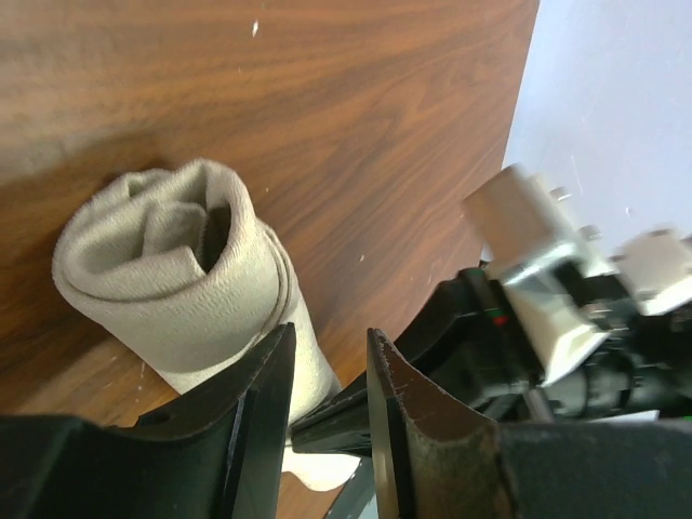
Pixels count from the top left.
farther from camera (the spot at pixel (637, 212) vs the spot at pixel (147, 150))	the spot at pixel (637, 212)
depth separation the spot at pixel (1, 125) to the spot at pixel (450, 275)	44.0cm
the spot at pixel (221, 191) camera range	12.4cm
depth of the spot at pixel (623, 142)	53.6cm
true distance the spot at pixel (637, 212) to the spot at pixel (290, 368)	60.6cm
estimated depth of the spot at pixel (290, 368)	13.3cm
